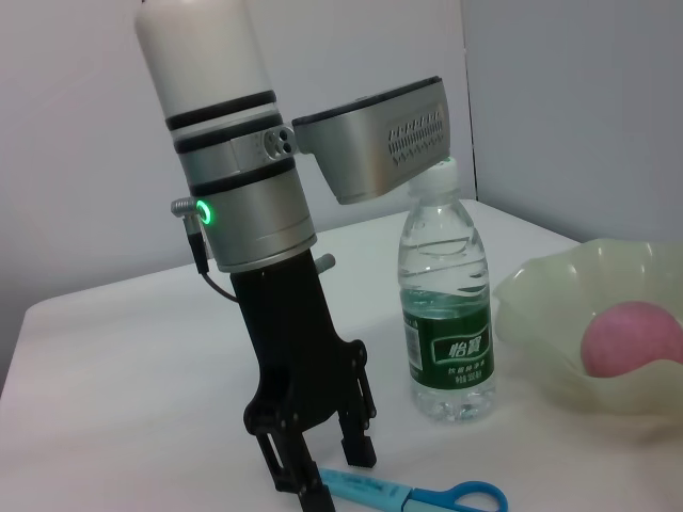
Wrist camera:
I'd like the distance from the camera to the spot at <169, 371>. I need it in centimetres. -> 57.4 centimetres
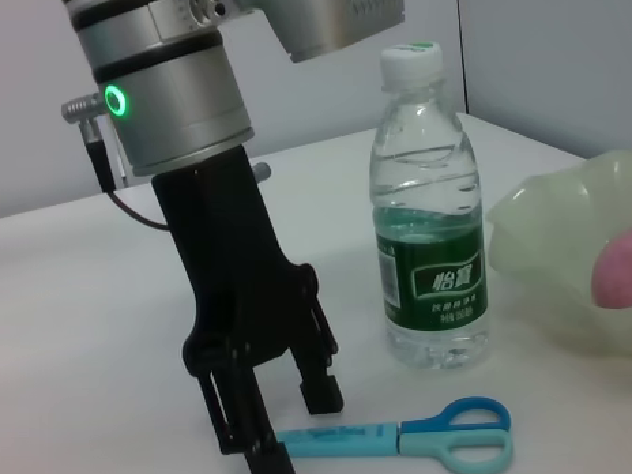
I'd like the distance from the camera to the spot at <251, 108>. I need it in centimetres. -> 89.1 centimetres
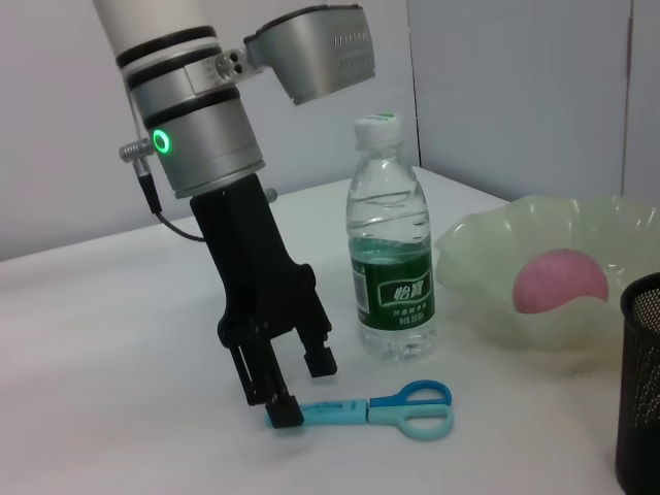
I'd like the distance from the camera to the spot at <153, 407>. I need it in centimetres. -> 45.3 centimetres
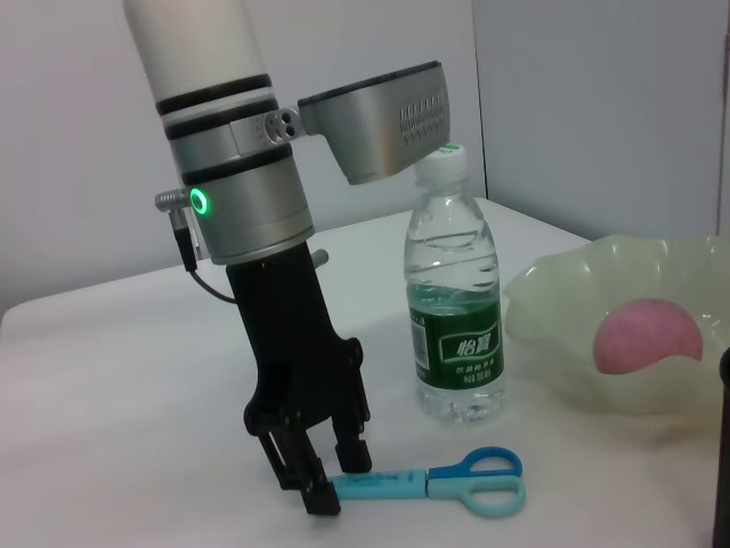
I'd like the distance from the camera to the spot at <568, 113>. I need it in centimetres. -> 75.7 centimetres
